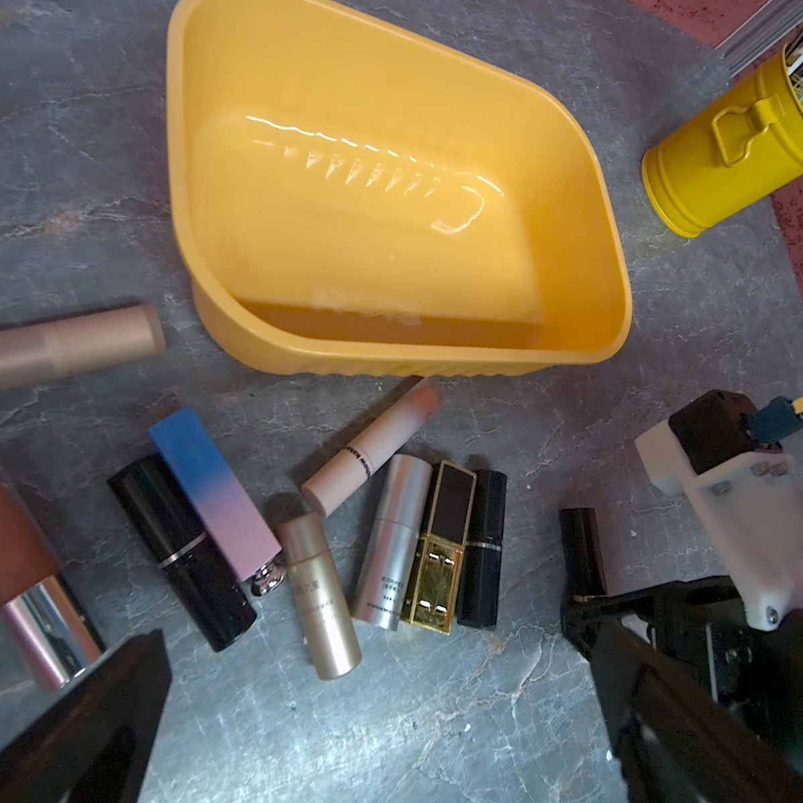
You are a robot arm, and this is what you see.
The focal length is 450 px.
What translation, in millimeters, carries the fingertip point onto the beige tube? Express it along the camera axes: x right, y up, z forward. Answer: -134, 66, 74
from the fingertips to the glossy black lipstick, what's the x, y, z offset in millimeters? axes are x right, y up, z forward. Answer: 123, -36, 180
